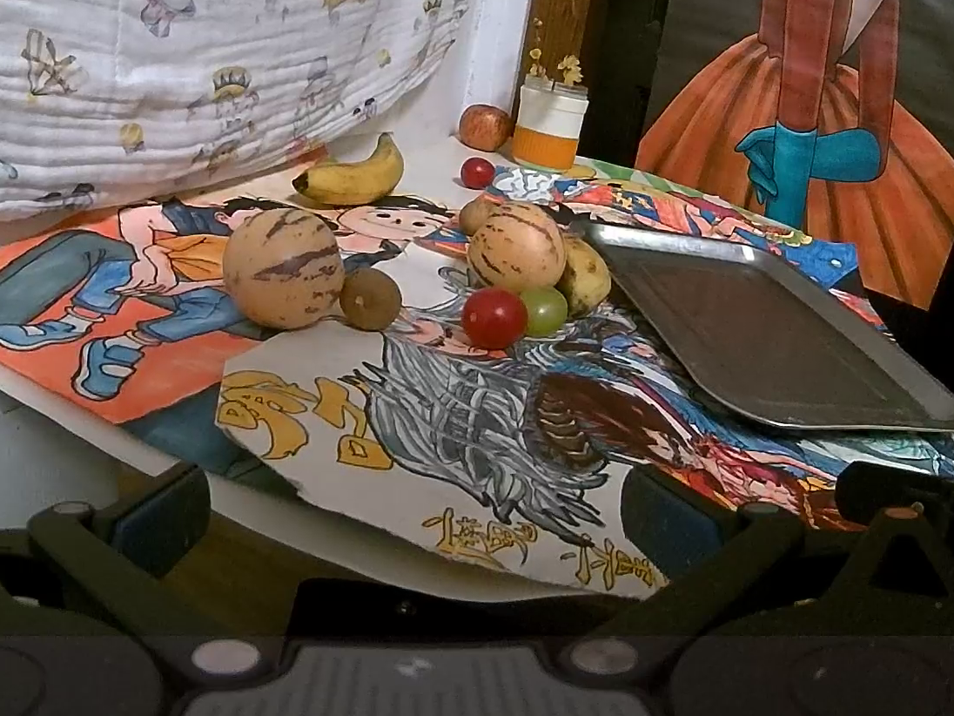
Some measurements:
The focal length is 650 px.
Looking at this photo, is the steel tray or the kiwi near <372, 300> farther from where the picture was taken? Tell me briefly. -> The steel tray sits farther back.
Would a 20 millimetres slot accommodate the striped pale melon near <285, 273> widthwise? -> no
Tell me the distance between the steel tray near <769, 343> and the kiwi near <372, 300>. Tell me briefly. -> 257 millimetres or so.
